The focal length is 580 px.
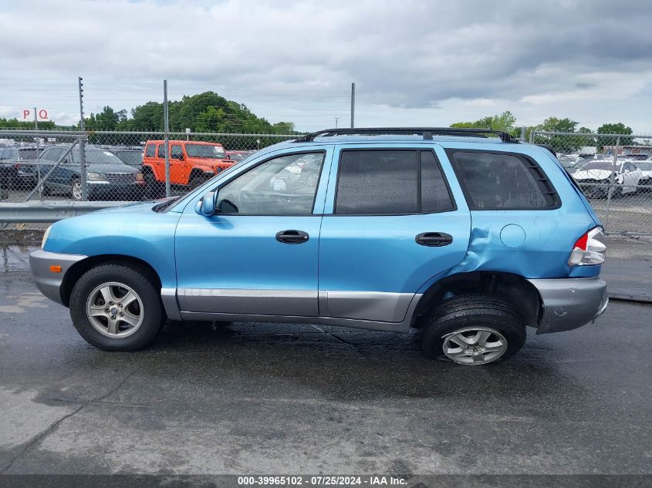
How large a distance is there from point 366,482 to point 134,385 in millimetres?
1970

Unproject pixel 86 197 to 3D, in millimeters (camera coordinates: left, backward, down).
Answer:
(4282, -10273, -826)

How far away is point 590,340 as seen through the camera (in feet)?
17.6

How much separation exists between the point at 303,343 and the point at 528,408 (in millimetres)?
1991

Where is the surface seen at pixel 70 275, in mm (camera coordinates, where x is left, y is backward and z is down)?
(2112, -4762, 262)

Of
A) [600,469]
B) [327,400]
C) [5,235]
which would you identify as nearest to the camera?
[600,469]

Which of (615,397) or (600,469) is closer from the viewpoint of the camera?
(600,469)

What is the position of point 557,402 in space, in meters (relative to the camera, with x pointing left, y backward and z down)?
(-1.62, -4.03, 1.11)

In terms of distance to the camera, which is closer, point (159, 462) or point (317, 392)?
point (159, 462)

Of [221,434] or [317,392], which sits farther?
[317,392]

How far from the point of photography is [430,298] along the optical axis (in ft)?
14.5

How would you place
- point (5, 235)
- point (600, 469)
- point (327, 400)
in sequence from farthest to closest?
1. point (5, 235)
2. point (327, 400)
3. point (600, 469)

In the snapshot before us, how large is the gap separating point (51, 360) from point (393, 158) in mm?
3154

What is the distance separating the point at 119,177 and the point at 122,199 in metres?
0.50

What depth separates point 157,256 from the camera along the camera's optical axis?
4492 millimetres

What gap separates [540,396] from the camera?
412 cm

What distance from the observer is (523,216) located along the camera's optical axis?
4.21m

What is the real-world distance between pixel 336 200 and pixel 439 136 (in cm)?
115

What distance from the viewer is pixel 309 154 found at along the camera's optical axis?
455cm

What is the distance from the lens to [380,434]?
11.5ft

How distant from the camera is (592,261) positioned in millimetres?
4184

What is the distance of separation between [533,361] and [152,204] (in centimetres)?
354

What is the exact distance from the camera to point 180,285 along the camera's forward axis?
4523mm
